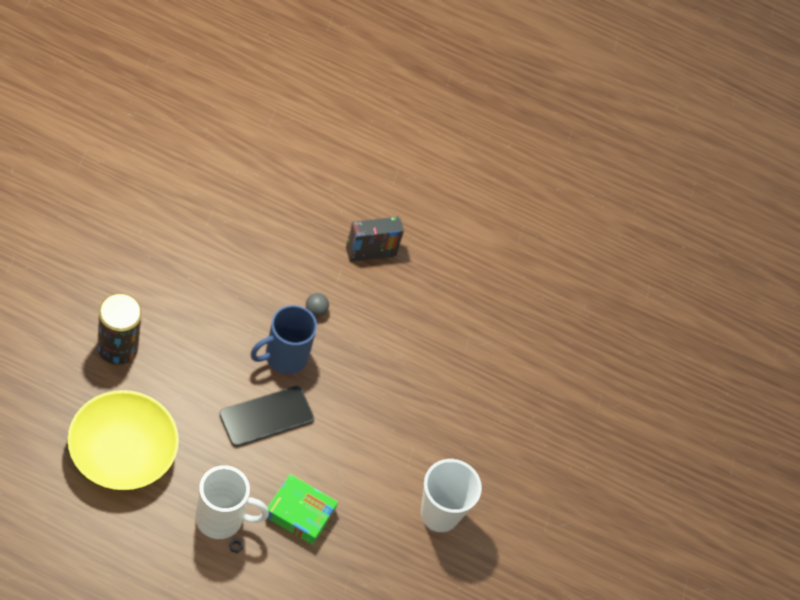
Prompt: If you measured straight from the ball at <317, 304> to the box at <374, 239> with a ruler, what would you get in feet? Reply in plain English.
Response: I'd say 0.5 ft.

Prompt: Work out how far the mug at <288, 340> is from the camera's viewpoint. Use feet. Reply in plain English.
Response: I'd estimate 10.1 ft.

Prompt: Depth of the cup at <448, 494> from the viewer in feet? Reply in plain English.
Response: Approximately 9.8 ft.

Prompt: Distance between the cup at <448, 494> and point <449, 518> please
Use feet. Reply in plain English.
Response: Somewhere around 0.3 ft.

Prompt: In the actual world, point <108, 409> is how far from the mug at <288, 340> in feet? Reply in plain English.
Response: Looks like 1.1 ft.

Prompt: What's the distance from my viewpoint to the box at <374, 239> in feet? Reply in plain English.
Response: About 10.3 ft.

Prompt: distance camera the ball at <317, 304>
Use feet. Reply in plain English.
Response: It's roughly 10.1 ft from the lens.

